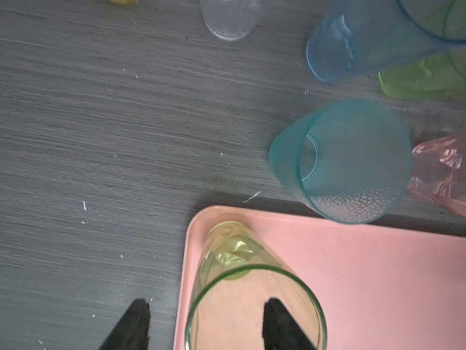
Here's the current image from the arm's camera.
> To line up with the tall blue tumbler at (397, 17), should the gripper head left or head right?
right
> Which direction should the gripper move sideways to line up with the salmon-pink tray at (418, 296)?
right
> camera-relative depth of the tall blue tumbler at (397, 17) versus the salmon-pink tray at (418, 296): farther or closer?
closer
